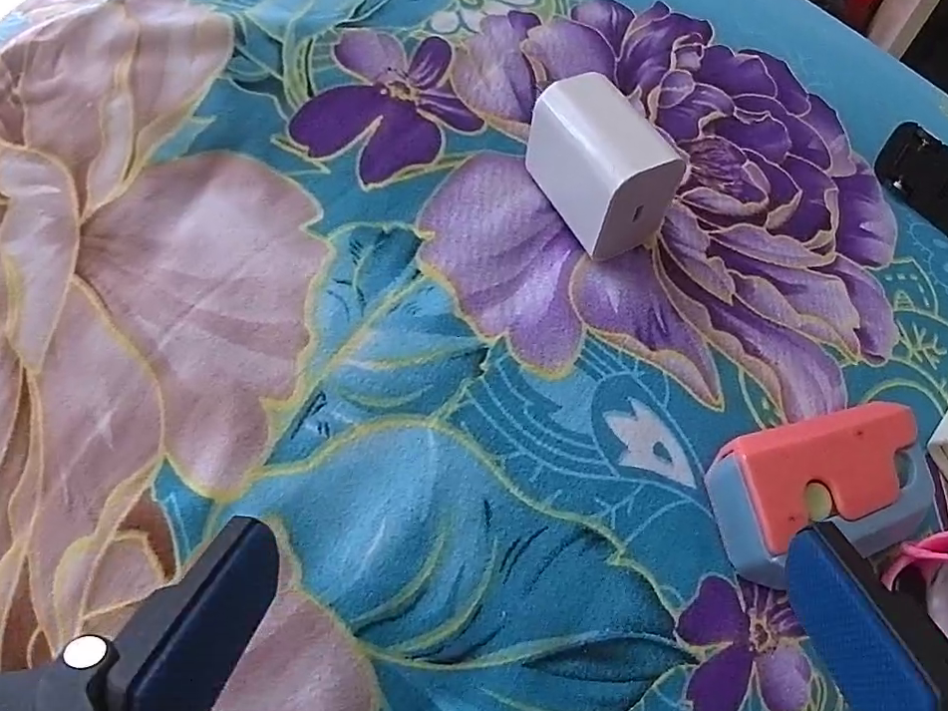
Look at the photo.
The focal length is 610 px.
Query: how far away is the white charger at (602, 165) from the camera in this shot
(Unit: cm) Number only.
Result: 16.1
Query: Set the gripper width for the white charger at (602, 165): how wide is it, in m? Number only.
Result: 0.054
